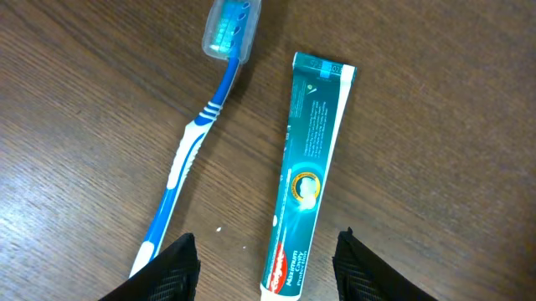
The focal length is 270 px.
Q1. If the green toothpaste tube located at column 322, row 79 is handed over to where the blue-and-white toothbrush located at column 233, row 16 sits, which way does it travel in the image, right or left?
A1. Left

Q2. If you pan a magnifier downward starting at the photo's top edge, which of the green toothpaste tube located at column 322, row 79 or the blue-and-white toothbrush located at column 233, row 16 does it pass over first?
A2. The blue-and-white toothbrush

Q3. Suppose the camera were aimed squarely at the green toothpaste tube located at column 322, row 79. Which way, left or right, should it pan to center the blue-and-white toothbrush located at column 233, row 16?
A3. Left

